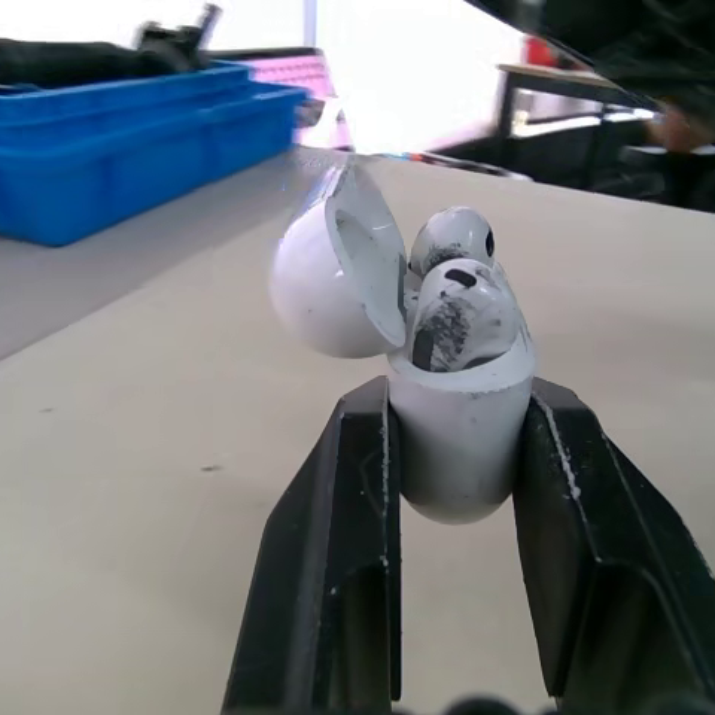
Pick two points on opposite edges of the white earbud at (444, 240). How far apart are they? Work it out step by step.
True size ≈ 1.4 cm
Edge pixels: (413, 246), (491, 232)
Size in the image = √((491 − 413)² + (246 − 232)²) = 79 px
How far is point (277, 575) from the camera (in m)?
0.06
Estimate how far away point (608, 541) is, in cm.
6.0
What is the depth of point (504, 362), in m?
0.07
